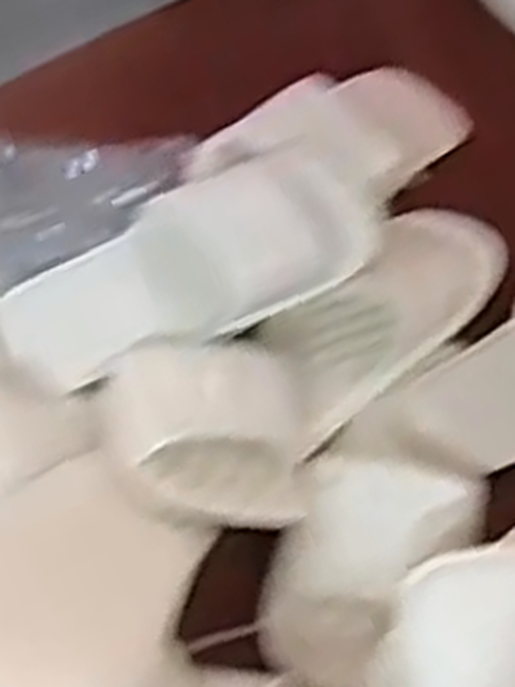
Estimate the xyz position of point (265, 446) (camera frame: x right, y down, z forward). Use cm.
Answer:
(0.4, 5.6, 72.5)

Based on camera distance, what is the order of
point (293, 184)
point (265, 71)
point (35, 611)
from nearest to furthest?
1. point (35, 611)
2. point (293, 184)
3. point (265, 71)

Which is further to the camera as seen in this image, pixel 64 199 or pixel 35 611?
pixel 64 199

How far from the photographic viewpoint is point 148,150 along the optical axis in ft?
3.02

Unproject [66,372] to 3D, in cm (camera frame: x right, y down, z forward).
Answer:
(-10.8, 1.6, 76.1)

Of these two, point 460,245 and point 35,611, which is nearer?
point 35,611

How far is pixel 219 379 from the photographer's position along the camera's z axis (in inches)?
29.37

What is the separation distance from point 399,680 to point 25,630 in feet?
0.57

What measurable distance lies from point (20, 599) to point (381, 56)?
57.2cm

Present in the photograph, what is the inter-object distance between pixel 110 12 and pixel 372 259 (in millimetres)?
1529

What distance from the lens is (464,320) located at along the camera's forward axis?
80.3 centimetres

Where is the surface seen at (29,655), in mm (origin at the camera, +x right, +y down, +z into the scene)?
(-104, 142, 608)

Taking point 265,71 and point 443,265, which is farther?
point 265,71

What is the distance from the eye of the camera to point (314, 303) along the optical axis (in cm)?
79.3

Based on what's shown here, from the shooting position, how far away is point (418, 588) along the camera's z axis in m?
0.62

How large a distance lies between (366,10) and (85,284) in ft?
1.43

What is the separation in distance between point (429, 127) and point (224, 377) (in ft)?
0.91

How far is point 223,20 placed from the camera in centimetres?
110.8

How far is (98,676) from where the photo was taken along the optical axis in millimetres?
608

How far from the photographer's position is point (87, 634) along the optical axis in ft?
2.04

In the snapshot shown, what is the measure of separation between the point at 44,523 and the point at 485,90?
50.0 centimetres

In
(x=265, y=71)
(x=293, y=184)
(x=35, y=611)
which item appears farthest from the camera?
(x=265, y=71)

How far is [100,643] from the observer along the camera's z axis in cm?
62.0
